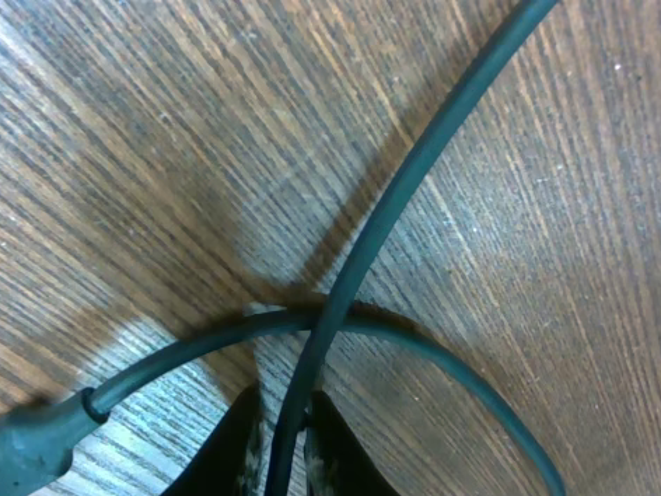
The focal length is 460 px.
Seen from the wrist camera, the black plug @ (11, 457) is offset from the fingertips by 0.048 m left.
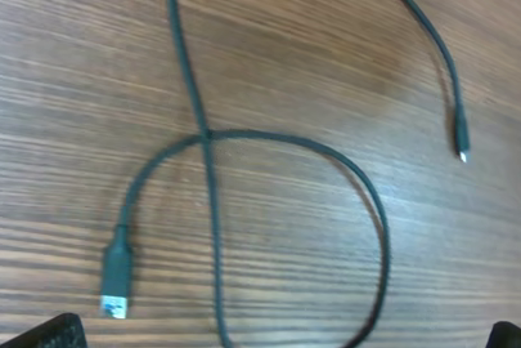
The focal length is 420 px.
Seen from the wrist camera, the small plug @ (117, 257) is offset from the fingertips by 0.087 m left.
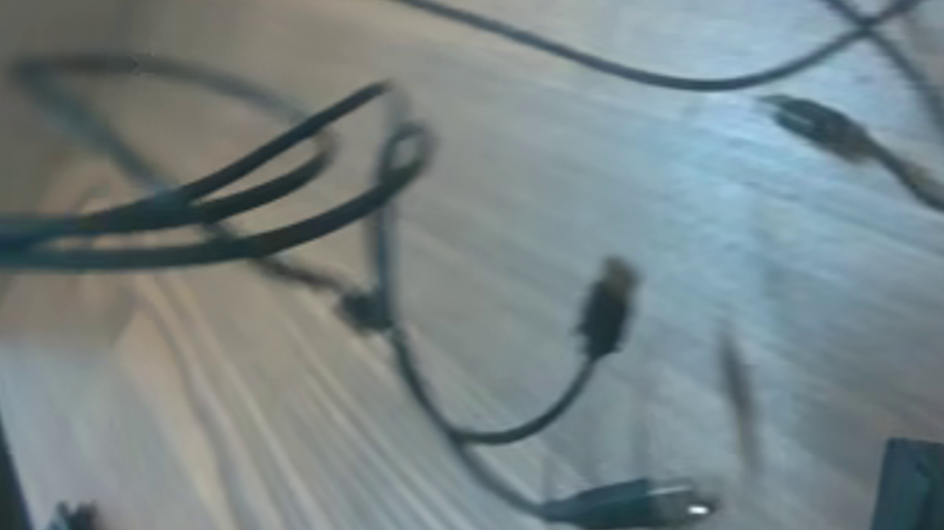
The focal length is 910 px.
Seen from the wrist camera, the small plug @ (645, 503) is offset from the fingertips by 0.058 m right.
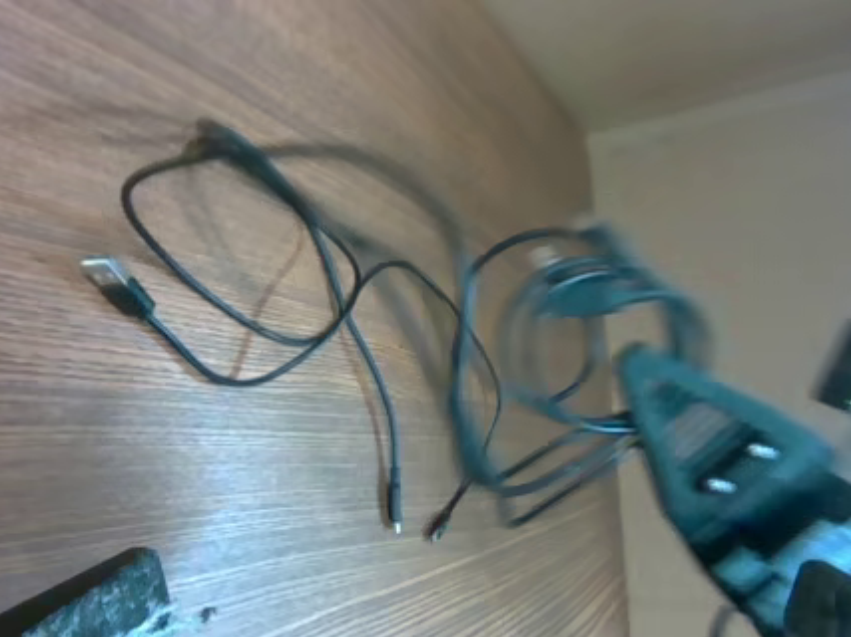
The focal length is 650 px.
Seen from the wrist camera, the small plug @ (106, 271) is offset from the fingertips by 0.151 m left.
